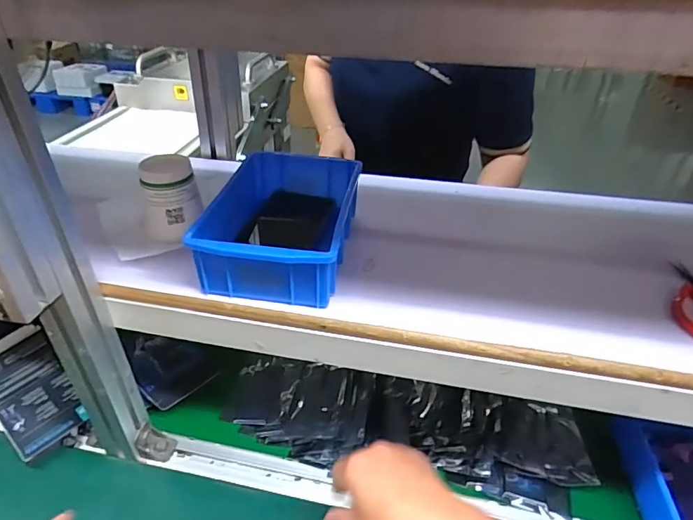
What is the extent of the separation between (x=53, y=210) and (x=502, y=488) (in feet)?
1.720

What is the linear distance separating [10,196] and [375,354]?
1.045 feet

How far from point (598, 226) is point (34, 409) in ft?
2.357

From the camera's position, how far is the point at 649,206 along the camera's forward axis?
1.894ft

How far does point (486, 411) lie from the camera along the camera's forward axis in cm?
53.8

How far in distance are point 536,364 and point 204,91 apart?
0.520 metres

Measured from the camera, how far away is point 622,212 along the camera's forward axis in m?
0.579

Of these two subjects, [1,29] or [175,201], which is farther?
[175,201]

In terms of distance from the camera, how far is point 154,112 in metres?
1.542

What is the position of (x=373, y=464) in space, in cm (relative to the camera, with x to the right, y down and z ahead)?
(2.0, 16.0, 36.4)

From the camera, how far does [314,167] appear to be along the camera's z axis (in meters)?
0.527

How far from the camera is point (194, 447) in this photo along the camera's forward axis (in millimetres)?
546

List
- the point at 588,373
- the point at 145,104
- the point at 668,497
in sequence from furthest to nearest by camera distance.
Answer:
the point at 145,104, the point at 668,497, the point at 588,373

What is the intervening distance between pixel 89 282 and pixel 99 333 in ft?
0.180

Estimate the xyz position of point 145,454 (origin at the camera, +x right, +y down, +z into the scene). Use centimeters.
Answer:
(-23.3, 22.5, 52.6)

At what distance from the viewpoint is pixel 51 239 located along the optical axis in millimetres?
363

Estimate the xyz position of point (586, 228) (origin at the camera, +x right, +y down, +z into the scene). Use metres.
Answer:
(0.290, -0.038, 0.575)

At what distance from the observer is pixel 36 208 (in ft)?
1.133

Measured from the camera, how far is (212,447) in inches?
21.65

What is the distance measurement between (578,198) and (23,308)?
2.001ft

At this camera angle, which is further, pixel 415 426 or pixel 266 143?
pixel 266 143

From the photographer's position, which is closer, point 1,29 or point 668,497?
point 1,29

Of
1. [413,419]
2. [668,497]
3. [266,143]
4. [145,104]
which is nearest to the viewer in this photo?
[668,497]
